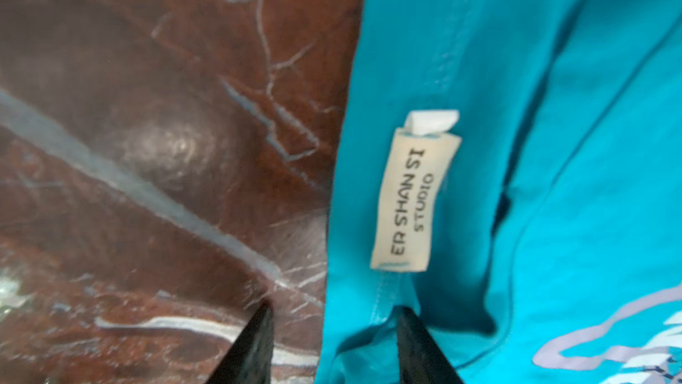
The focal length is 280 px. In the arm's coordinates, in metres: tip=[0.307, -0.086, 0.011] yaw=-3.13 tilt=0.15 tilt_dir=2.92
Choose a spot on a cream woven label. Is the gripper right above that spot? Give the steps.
Cream woven label: pixel (412, 202)
Going straight down, the gripper lands at: (330, 318)
Offset right in the picture ~ 0.022 m
Offset up in the picture ~ 0.046 m
Picture right, in the arm's axes = (cos(yaw), sin(yaw)) = (cos(-3.13), sin(-3.13)) = (-1.000, -0.012)
Picture up, in the arm's axes = (-sin(yaw), cos(yaw)) = (0.012, -1.000)
Move = offset right * picture right + offset up * picture up = 0.022 * (-1.000, -0.012) + 0.046 * (0.012, -1.000) = (-0.021, -0.046) m
New position = tip + move = (0.307, -0.086) + (-0.021, -0.046) = (0.286, -0.132) m
Distance to move = sqrt((-0.021)**2 + (-0.046)**2) = 0.051 m
Lined up (within 0.02 m)? 0.051 >= 0.02, so no
